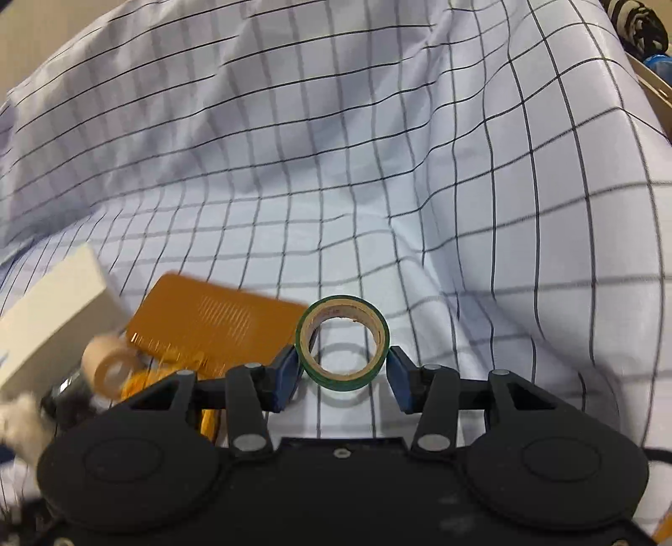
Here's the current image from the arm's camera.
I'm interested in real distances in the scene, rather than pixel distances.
**Question:** need distance the spot at pixel [469, 171] to the spot at pixel [528, 366]
**Answer:** About 135 mm.

**Question:** I'd like the distance from the camera to the spot at pixel [133, 288].
**Answer:** About 262 mm.

**Question:** How far is the spot at pixel [209, 342] located from the spot at pixel [133, 288]?
**Answer:** About 134 mm.

**Question:** nearer the camera? the spot at pixel [469, 171] or the spot at pixel [536, 508]
**Answer:** The spot at pixel [536, 508].

**Question:** What distance is the spot at pixel [209, 342] from the camera at?
**Answer:** About 203 mm.

